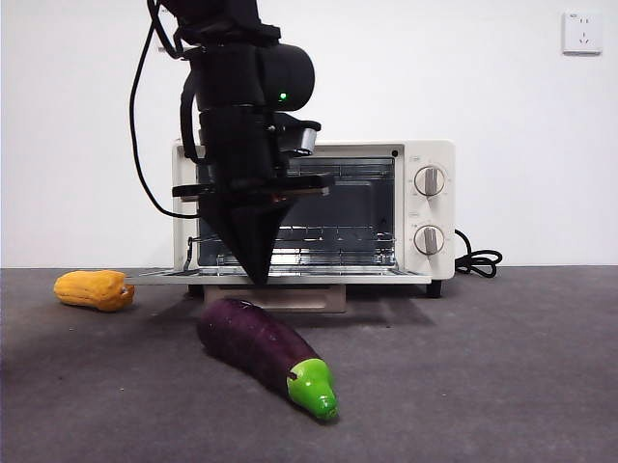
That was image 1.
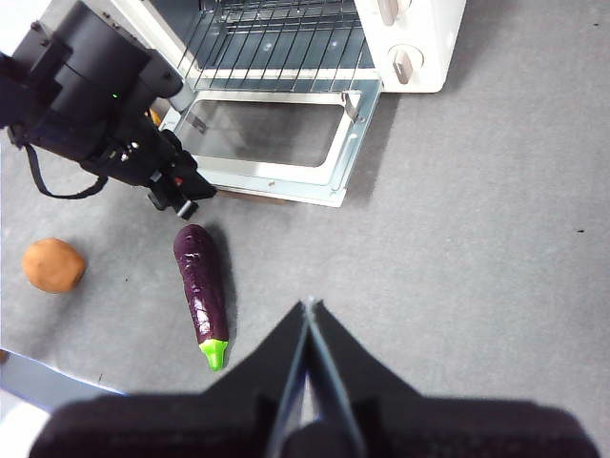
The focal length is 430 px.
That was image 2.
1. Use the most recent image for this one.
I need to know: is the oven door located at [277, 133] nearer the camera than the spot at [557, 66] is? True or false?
False
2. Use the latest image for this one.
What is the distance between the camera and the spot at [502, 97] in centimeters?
Its depth is about 46.8 centimeters.
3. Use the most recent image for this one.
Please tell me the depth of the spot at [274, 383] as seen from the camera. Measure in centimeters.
Around 8.3 centimeters.
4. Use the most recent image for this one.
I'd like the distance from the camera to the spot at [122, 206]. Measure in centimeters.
The camera is 60.2 centimeters from the spot at [122, 206].
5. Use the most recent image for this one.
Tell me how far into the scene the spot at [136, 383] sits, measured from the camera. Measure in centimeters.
Its depth is about 48.2 centimeters.
